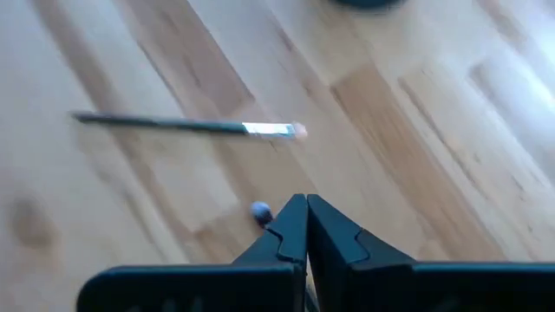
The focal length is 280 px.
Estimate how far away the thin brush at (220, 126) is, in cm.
17.4
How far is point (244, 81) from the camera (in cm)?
18.3
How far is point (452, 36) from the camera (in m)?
0.198
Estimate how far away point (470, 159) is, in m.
0.183
